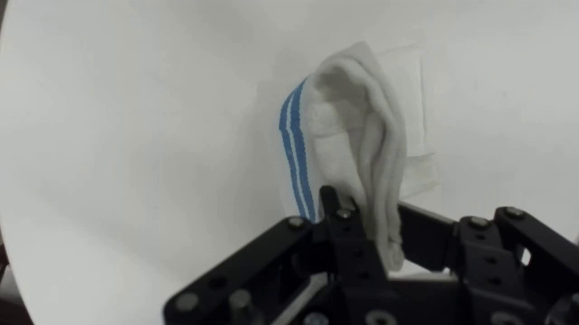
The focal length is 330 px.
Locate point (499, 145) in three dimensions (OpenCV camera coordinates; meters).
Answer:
(0.227, -0.020, 0.359)

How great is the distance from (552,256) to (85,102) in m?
0.320

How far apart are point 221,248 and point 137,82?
0.173 metres

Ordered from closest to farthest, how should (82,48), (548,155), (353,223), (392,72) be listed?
(353,223) → (82,48) → (392,72) → (548,155)

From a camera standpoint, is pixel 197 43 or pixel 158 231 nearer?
pixel 197 43

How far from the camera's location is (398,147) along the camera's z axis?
13.6cm

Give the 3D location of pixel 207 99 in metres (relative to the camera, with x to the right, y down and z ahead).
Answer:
(-0.074, -0.058, 0.297)

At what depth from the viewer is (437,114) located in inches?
13.34

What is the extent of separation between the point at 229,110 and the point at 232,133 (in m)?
0.022

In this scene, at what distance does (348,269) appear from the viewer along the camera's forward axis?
9.1cm

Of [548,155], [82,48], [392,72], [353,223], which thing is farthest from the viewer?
[548,155]

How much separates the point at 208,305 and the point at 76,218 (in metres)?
0.279

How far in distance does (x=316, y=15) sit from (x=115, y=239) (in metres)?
0.278

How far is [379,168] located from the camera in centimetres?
14.1

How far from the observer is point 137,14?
0.893 feet

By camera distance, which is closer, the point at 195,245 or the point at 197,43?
the point at 197,43

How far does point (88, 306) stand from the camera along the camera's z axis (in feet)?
1.058

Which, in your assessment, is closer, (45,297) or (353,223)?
(353,223)

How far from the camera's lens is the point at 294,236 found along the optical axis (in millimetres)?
113

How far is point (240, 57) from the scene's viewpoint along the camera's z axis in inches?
11.57

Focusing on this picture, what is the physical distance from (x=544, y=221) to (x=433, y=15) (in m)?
0.276

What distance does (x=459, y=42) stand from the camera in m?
0.327

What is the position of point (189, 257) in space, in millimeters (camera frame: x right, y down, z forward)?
(-99, 93, 327)
